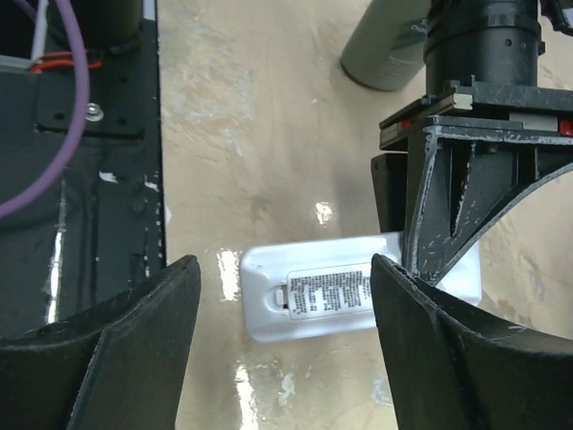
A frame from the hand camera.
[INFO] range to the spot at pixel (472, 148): 17.8 cm
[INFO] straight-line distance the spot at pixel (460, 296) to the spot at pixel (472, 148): 7.7 cm
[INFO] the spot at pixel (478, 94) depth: 17.1 cm
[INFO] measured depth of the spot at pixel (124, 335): 7.9 cm
